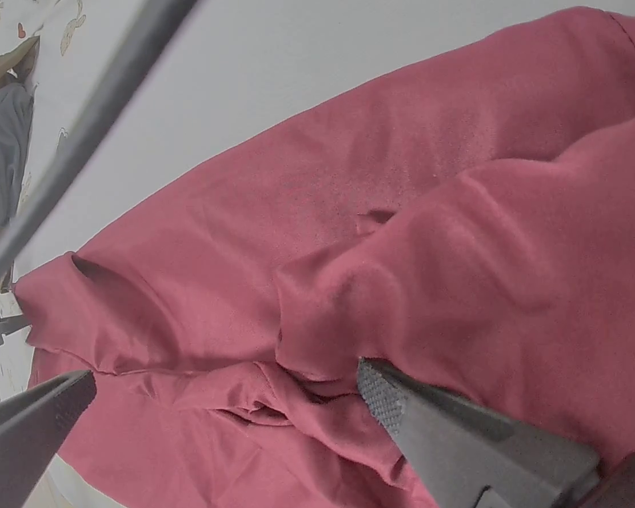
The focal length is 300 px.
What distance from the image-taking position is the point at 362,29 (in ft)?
0.328

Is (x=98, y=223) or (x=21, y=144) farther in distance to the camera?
(x=21, y=144)

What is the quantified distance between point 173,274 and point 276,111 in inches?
3.57

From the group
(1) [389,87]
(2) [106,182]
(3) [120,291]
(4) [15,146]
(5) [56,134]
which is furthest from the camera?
(4) [15,146]

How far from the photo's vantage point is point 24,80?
0.314 metres

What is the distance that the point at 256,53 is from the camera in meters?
0.120

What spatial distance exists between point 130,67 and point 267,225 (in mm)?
181

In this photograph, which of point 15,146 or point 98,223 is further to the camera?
point 15,146

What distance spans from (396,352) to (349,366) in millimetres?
17

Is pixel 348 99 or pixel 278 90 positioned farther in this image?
pixel 278 90

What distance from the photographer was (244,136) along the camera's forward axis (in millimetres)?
125

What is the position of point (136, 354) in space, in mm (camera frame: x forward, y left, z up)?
(135, 94, -57)

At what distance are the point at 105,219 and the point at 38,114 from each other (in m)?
0.318

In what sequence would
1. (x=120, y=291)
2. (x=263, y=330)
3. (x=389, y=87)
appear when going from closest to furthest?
(x=389, y=87)
(x=263, y=330)
(x=120, y=291)

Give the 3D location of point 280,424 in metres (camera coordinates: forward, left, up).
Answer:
(0.101, 0.011, -0.062)

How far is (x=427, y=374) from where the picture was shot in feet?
0.272

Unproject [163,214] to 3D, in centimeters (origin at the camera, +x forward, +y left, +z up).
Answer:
(12.8, 7.3, 1.9)

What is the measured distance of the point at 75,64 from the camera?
21.2cm

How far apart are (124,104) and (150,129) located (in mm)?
54

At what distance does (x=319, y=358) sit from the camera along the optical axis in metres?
0.097

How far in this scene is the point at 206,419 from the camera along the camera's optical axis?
12.0cm

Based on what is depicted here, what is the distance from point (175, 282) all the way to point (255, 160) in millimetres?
71

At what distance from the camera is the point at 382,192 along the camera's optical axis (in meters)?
0.097
